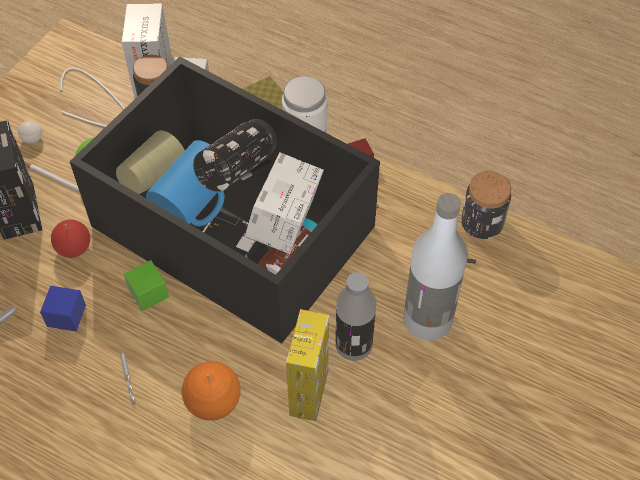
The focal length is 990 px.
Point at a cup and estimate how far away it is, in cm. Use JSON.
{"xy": [149, 162], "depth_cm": 153.2}
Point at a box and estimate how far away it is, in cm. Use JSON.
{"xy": [283, 203], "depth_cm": 144.4}
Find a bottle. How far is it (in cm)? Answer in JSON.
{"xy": [355, 318], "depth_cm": 136.7}
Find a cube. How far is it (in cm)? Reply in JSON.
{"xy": [63, 308], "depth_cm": 146.8}
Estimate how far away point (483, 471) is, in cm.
137.5
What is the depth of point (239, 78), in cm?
269.0
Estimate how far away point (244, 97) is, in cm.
153.5
